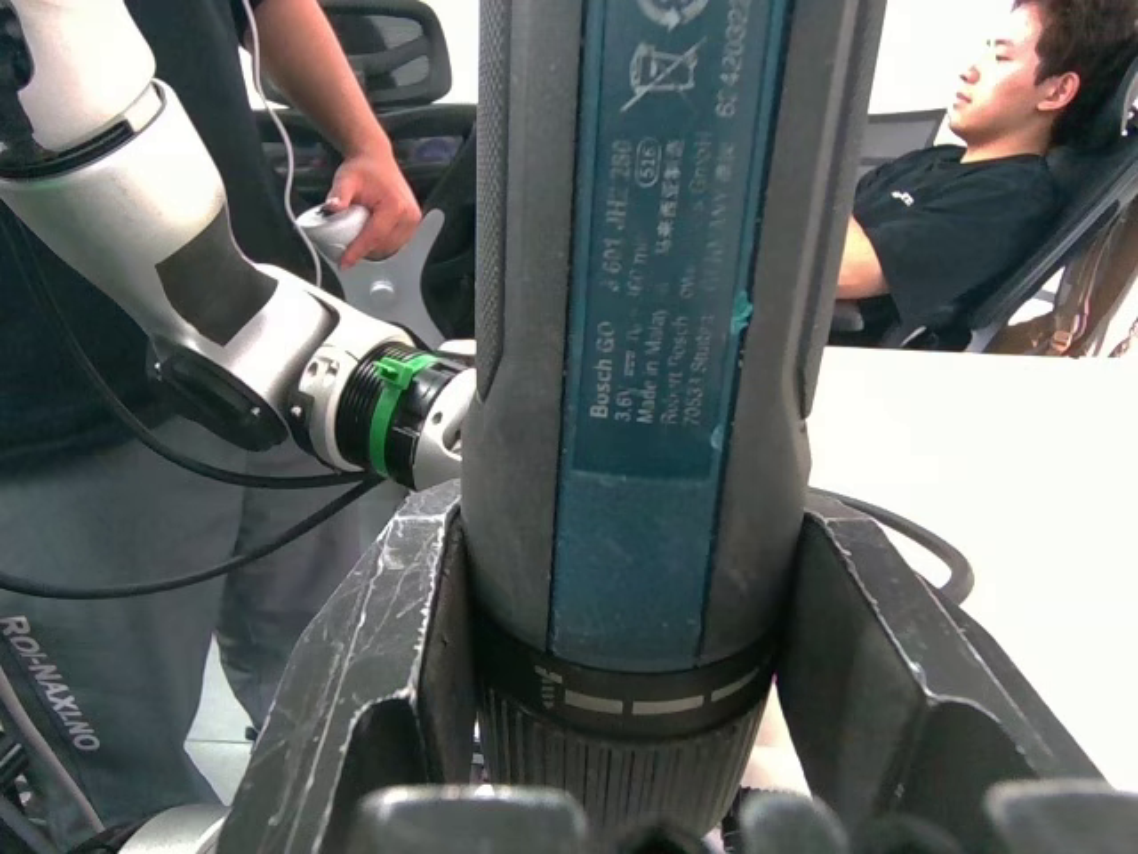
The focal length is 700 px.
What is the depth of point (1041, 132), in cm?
105.2
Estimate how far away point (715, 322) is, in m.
0.060
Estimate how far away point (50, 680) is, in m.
0.503
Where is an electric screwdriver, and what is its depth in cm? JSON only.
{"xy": [669, 141], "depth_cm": 5.6}
